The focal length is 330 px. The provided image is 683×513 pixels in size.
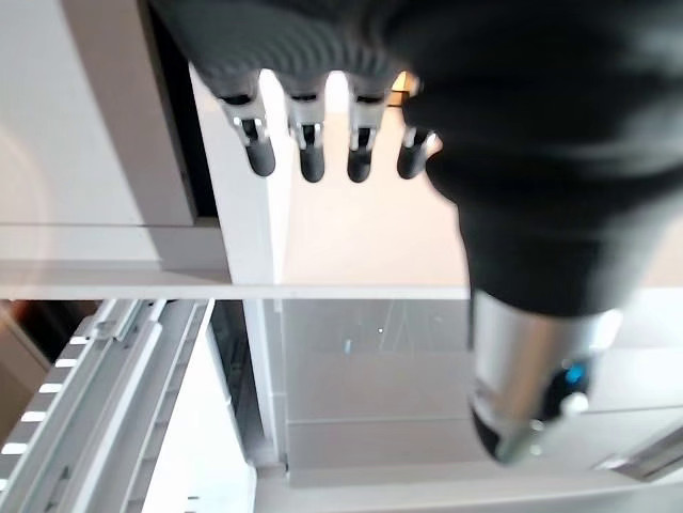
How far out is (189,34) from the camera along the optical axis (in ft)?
0.24

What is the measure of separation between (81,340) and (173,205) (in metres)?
0.28

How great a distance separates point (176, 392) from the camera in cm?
40.2

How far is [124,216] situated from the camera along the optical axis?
33.5cm

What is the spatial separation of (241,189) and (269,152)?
0.484 ft

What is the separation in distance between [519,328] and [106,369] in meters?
0.50

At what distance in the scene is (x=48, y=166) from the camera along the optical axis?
0.30 metres

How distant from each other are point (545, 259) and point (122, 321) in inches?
21.40

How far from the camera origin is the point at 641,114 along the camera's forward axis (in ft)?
0.15

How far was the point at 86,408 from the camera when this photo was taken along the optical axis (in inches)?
14.99

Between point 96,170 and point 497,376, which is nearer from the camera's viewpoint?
point 497,376

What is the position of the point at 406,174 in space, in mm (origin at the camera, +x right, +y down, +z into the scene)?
(32, -56, 185)

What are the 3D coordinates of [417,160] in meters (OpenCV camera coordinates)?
(0.035, -0.058, 0.168)

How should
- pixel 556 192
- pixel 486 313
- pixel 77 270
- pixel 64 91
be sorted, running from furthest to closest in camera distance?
pixel 77 270, pixel 64 91, pixel 486 313, pixel 556 192

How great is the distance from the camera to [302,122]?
0.15 m

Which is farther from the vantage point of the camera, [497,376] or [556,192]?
[497,376]

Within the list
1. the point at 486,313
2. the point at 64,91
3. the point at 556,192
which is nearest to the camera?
the point at 556,192

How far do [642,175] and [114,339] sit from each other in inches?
21.83

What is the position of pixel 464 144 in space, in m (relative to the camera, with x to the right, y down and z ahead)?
(0.022, -0.024, 0.062)

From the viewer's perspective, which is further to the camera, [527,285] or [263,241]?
[263,241]

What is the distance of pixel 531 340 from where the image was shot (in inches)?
2.86

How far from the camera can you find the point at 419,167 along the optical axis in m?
0.17

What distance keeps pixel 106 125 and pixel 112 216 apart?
93 millimetres
